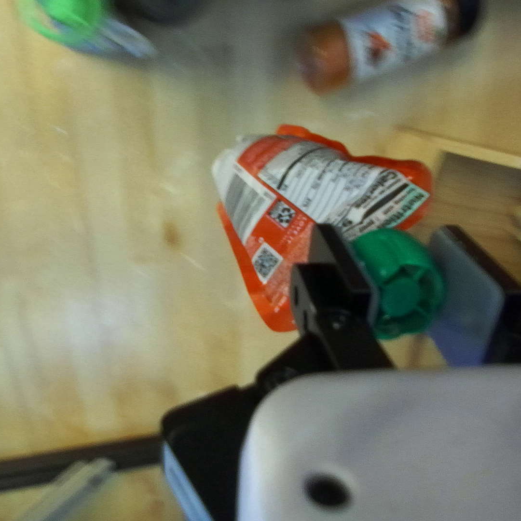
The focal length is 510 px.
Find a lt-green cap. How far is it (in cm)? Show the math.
Position in the image: (397, 261)
Endpoints: (388, 229), (415, 332)
Size in the image = √((415 − 388)² + (332 − 229)²) = 106 px
Real size ≈ 3.2 cm
Distance from the camera = focal length × real size ÷ size in the image = 510 × 3.2 ÷ 106 = 15.4 cm
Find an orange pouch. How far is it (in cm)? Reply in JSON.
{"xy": [294, 183], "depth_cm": 19.8}
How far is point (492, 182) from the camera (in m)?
0.403
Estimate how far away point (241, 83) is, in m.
0.358
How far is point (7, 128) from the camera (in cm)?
34.9
